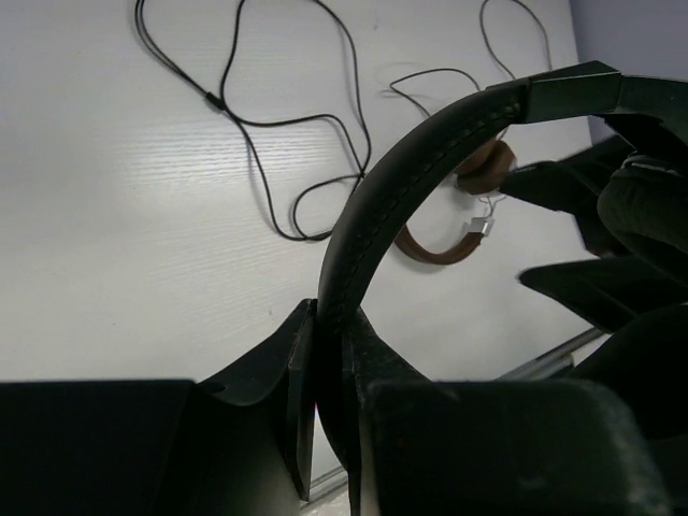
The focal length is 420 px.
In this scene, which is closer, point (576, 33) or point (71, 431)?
point (71, 431)

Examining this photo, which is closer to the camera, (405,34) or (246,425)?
(246,425)

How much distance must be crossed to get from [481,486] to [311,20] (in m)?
0.549

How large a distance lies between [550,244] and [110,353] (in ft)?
2.142

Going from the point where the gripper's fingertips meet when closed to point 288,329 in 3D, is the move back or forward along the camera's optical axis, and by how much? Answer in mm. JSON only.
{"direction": "back", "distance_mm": 39}

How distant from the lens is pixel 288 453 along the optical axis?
0.071m

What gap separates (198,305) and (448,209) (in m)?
0.356

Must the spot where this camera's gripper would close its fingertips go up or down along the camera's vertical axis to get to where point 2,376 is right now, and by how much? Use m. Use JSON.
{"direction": "down", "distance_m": 0.074}

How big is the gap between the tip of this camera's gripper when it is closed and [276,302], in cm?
31.3

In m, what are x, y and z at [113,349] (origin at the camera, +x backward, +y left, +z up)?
(-0.373, 0.209, -0.077)

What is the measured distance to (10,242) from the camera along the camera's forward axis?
33.8 cm

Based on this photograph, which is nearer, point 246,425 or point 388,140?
point 246,425

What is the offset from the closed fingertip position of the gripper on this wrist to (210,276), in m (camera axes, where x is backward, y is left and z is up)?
(-0.269, 0.131, 0.004)

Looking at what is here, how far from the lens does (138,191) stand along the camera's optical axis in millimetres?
387

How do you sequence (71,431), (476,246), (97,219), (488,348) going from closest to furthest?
(71,431) < (97,219) < (476,246) < (488,348)

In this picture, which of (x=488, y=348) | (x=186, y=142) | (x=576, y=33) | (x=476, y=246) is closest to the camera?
(x=186, y=142)

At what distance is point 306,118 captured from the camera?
1.568 feet

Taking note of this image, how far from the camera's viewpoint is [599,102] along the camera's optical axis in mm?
105

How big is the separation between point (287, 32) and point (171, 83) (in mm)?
149

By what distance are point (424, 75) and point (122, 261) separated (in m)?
0.445

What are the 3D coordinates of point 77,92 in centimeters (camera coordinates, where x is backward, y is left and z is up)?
(-36.5, 23.6, 15.0)

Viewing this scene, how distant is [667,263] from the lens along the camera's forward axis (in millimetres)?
137

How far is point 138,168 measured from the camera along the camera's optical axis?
1.273ft

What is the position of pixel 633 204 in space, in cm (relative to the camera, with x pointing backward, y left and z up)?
(-12.7, -8.8, 1.8)

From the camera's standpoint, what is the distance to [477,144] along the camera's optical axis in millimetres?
107

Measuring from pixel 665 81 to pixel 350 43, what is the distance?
47.3 centimetres

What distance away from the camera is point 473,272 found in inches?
23.86
